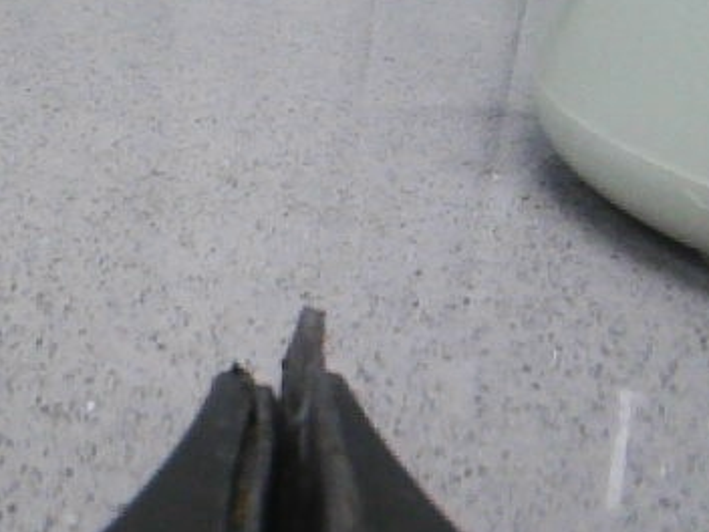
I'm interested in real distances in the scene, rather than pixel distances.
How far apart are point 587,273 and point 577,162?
0.152 ft

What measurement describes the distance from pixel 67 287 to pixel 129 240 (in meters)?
0.034

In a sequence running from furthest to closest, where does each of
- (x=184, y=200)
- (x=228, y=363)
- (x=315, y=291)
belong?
(x=184, y=200) > (x=315, y=291) > (x=228, y=363)

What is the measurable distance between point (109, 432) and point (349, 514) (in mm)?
160

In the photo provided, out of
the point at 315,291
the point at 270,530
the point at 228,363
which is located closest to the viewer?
the point at 270,530

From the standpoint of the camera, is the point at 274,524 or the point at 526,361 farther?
the point at 526,361

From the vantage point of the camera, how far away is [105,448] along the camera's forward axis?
0.229 metres

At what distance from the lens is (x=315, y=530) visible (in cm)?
9.2

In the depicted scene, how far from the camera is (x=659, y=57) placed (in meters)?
0.312

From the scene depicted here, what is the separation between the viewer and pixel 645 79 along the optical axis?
0.317 m

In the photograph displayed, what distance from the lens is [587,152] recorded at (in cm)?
34.5

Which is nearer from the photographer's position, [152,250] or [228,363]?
[228,363]

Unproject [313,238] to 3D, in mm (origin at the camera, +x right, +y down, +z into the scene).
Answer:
(-14, -9, 332)

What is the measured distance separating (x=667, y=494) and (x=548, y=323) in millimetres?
73

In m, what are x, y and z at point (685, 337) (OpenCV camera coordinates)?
(0.097, 0.021, 0.300)

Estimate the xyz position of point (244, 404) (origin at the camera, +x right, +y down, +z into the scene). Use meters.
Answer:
(-0.012, 0.016, 0.112)

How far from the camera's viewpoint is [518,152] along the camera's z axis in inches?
16.54

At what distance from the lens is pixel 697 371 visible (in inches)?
11.20

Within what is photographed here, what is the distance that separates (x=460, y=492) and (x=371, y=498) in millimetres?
144

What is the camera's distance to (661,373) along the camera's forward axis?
281mm

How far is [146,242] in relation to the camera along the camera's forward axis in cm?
31.7

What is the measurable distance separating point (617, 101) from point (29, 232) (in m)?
0.196

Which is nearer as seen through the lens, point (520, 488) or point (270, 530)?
point (270, 530)
